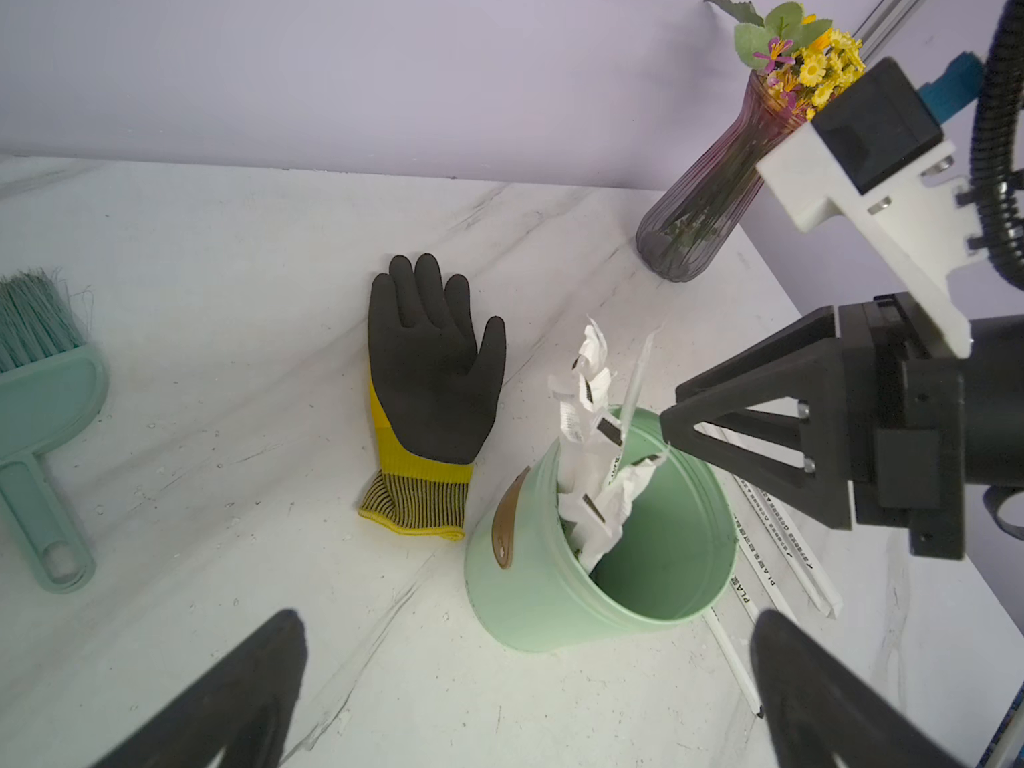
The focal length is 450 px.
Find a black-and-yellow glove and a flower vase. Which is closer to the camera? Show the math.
Black-and-yellow glove: pixel (435, 379), depth ≈ 37.2 cm
Flower vase: pixel (685, 228), depth ≈ 54.7 cm
Comparison: 37.2 < 54.7
Closer to the camera: black-and-yellow glove
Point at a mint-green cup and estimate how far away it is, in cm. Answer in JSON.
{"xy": [542, 607], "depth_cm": 23.2}
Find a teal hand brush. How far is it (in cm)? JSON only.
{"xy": [3, 371], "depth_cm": 27.1}
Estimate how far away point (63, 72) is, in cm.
33.6
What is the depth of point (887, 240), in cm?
15.1
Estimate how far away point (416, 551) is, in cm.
31.9
